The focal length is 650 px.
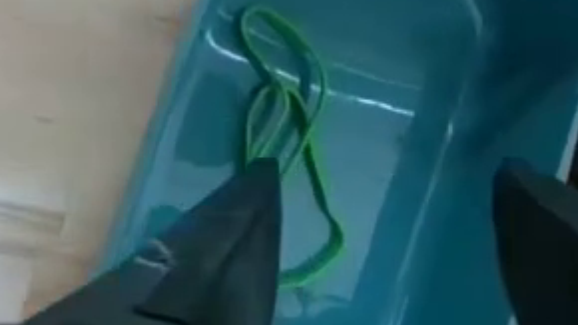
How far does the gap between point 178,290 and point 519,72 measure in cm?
20.9

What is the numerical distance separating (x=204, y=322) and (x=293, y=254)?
0.178m

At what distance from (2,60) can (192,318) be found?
16.8 cm

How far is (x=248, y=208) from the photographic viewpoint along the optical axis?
3.36 inches

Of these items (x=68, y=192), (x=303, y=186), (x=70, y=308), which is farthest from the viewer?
(x=303, y=186)

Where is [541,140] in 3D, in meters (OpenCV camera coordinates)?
(0.091, -0.008, 0.228)

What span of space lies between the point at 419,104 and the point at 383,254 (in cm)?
5.9

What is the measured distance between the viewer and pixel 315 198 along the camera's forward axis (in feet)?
0.787

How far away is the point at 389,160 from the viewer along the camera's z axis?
0.248 meters

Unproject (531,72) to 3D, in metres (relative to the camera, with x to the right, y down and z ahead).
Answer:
(0.093, -0.034, 0.238)

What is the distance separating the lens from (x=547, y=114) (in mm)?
229

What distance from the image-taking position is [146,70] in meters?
0.217

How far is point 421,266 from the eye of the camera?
0.254 meters

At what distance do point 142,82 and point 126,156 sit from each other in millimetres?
25

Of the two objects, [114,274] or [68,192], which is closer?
[114,274]

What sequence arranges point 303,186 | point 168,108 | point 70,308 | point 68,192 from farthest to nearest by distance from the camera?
point 303,186, point 68,192, point 168,108, point 70,308

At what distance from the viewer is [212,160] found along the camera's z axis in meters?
0.226

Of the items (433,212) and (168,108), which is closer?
(168,108)

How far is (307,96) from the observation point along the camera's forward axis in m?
0.233

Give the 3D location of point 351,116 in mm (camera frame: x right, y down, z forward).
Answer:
(24, -17, 241)

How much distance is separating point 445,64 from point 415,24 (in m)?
0.021

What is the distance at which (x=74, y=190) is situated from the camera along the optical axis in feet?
0.709
